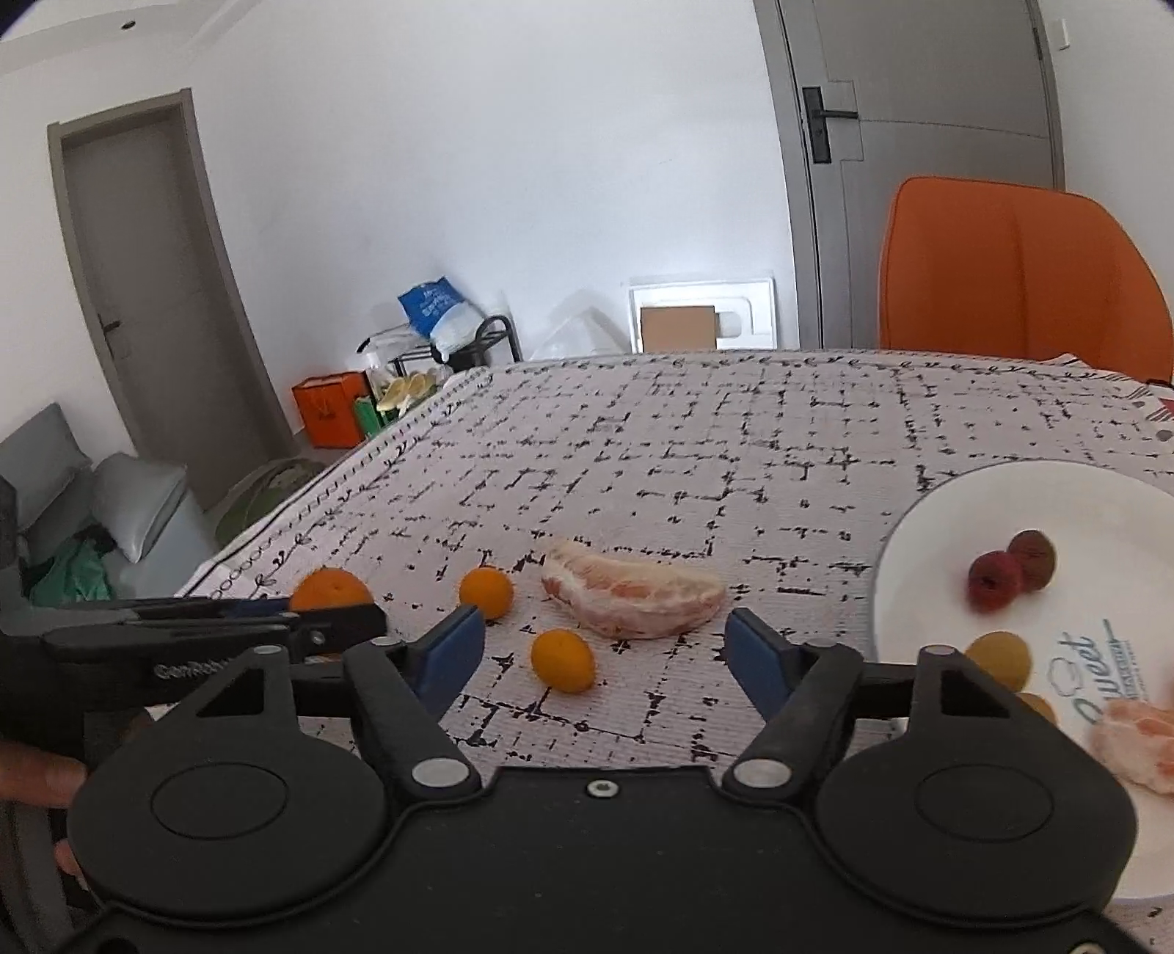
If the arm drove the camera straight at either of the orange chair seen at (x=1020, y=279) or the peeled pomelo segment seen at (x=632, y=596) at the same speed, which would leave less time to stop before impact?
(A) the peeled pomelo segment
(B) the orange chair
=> A
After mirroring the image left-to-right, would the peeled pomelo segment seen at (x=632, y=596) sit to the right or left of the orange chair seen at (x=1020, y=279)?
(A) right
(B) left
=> A
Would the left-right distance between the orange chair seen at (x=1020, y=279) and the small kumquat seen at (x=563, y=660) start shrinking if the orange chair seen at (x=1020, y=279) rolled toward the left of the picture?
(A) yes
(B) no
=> A
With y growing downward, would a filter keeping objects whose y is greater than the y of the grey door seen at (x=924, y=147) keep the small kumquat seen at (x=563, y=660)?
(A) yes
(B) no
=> A
